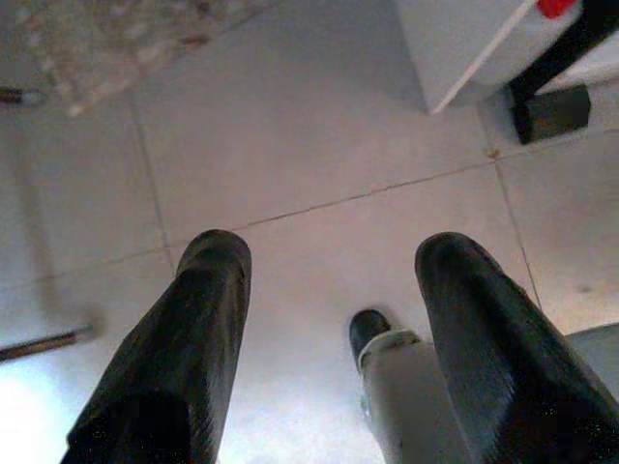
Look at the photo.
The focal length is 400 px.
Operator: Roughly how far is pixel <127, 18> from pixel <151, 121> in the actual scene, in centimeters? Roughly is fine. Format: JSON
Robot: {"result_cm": 19}
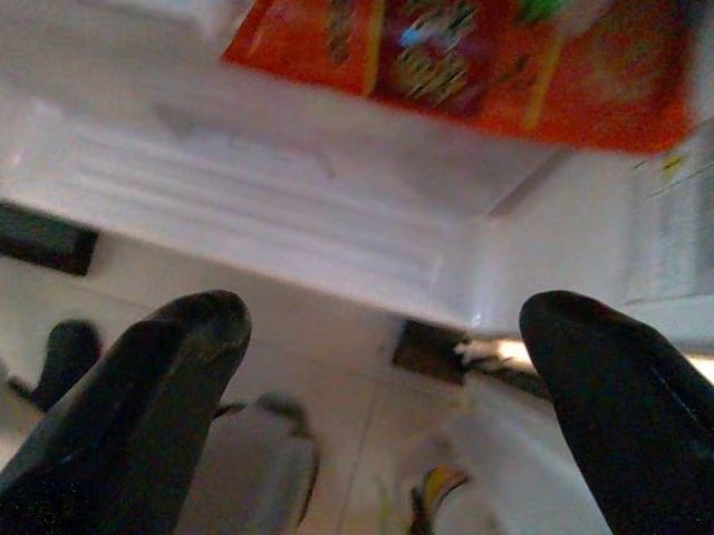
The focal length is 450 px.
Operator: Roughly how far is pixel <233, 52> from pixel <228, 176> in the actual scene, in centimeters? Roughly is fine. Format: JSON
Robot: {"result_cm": 27}
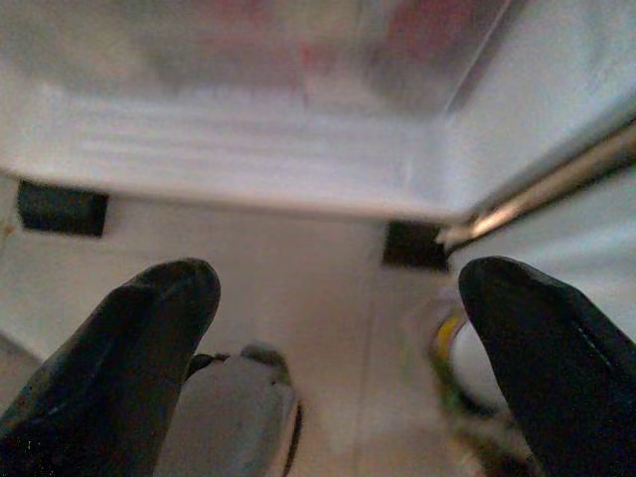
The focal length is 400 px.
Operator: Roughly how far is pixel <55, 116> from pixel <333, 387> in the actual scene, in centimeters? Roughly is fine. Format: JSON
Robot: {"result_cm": 52}
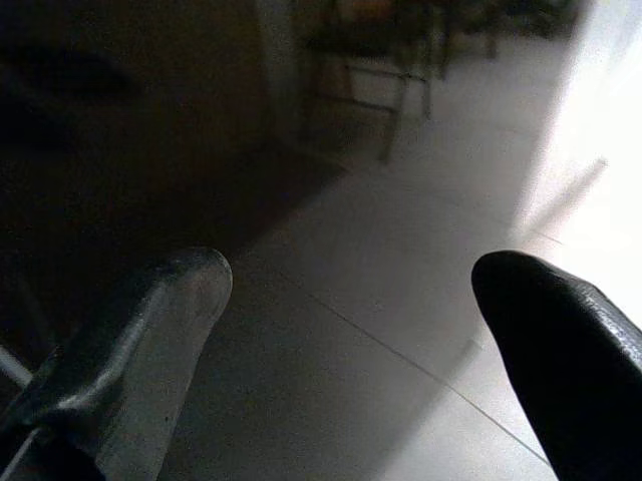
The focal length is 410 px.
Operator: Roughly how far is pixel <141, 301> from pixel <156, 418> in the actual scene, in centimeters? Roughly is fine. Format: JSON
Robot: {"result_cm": 2}
